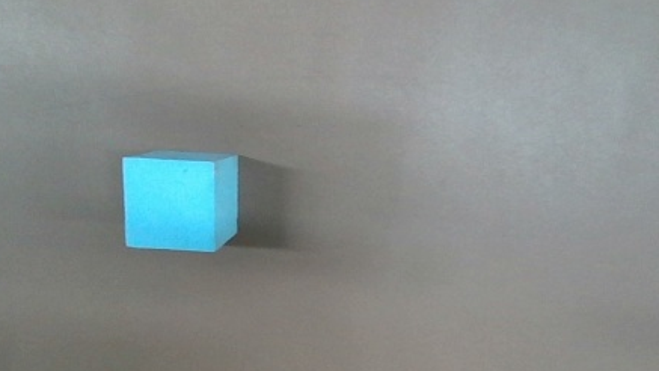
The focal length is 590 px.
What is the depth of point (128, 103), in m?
0.419
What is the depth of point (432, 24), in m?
0.406
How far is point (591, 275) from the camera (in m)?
0.441
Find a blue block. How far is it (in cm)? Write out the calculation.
Pixel: (180, 192)
Edges: (180, 153), (180, 249)
Span in the image = 249 - 153 = 96 px
Physical span ~ 6.3 cm
Depth = focal length * physical span / span in the image = 590 * 6.3 / 96 = 38.7 cm
